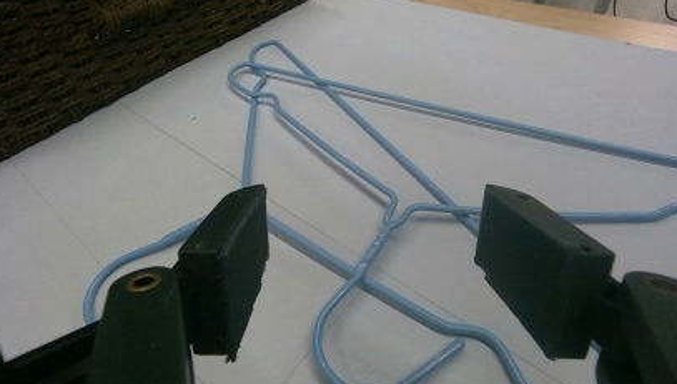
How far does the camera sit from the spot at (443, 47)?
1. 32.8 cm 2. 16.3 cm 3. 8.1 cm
1. 32.8 cm
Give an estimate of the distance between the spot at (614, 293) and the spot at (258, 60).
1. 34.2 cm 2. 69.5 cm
1. 34.2 cm
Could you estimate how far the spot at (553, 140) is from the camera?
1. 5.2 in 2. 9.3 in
2. 9.3 in
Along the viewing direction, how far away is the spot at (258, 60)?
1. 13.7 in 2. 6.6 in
1. 13.7 in
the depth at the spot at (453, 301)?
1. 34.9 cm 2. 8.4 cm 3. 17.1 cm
3. 17.1 cm
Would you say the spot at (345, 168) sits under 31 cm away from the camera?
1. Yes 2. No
1. Yes
